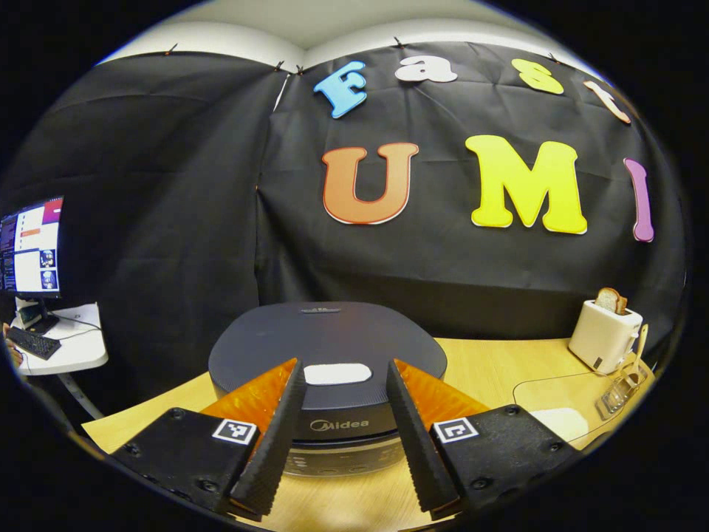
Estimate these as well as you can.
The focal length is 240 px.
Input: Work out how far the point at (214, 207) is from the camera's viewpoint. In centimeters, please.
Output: 70.6
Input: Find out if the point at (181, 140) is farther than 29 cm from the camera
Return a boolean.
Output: true
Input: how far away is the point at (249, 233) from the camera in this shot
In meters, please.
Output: 0.810
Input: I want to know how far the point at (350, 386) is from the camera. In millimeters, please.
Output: 129
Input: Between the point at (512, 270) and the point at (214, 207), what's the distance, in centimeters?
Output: 95.9
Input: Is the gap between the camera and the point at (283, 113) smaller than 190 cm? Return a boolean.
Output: true
